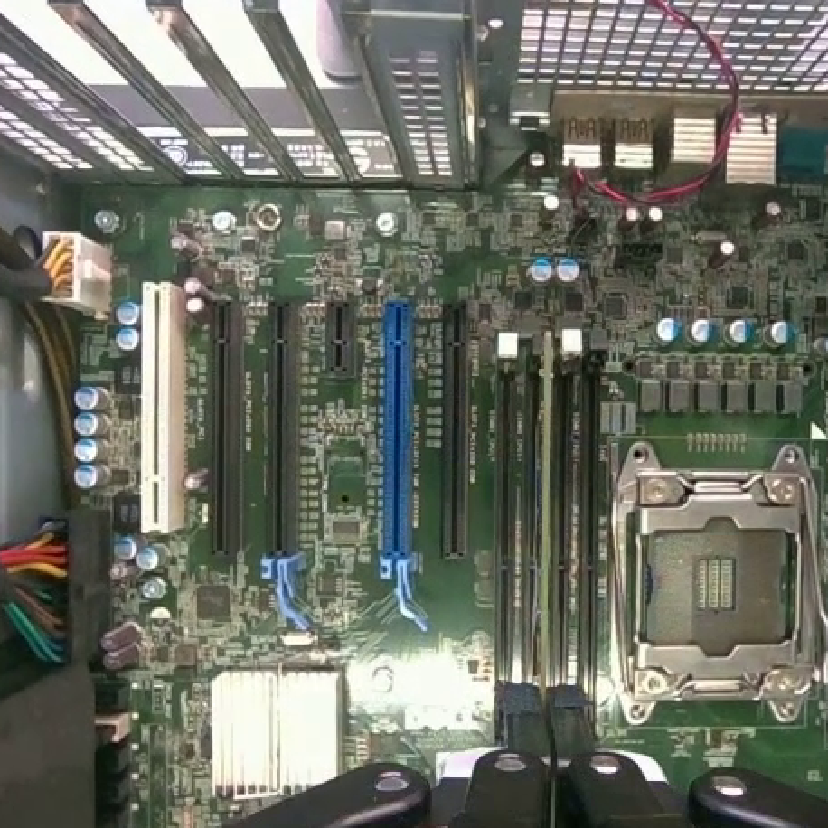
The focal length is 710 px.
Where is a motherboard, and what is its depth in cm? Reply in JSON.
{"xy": [422, 447], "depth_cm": 25.7}
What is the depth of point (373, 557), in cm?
25.7
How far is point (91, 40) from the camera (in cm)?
16.2
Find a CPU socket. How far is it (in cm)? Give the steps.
Pixel: (718, 610)
Edge pixels: (719, 471), (722, 699)
Apparent size = √((722 − 719)² + (699 − 471)²) = 228 px
True size ≈ 8.3 cm
Depth = focal length × true size / apparent size = 710 × 8.3 / 228 = 25.8 cm
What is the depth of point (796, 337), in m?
0.26
